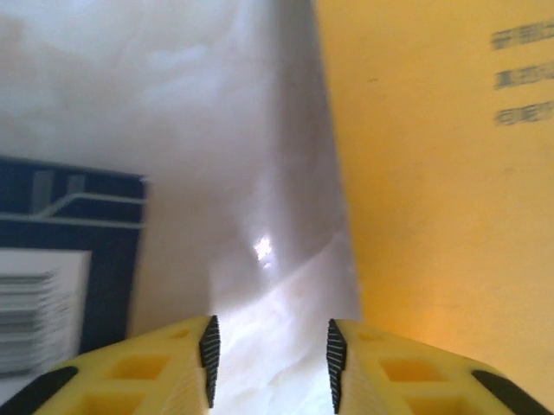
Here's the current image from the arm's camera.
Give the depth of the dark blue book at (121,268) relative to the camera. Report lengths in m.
0.080 meters

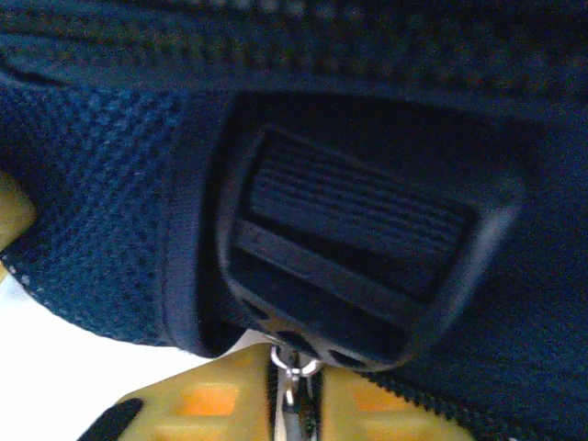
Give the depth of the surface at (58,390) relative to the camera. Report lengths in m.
0.111 meters

